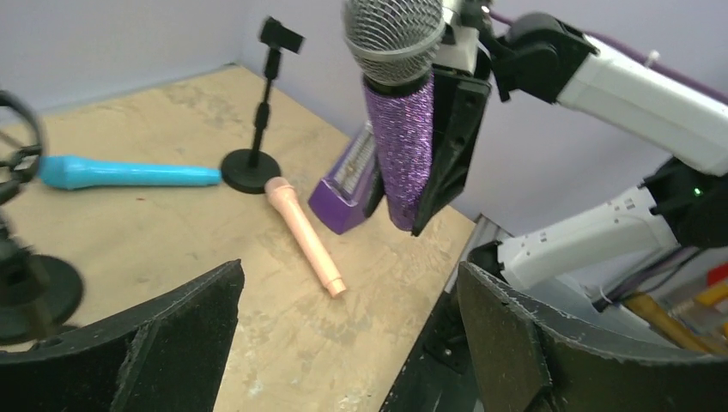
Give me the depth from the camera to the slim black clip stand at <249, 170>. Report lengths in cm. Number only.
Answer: 67
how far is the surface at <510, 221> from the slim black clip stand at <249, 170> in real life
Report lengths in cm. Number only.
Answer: 56
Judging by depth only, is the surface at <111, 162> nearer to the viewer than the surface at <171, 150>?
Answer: yes
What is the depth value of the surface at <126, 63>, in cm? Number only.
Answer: 70
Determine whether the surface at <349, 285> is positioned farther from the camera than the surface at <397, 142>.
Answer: yes
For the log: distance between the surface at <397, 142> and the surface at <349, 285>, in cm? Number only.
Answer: 39
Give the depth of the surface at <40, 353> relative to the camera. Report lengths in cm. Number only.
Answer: 6
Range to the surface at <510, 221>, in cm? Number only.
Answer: 83
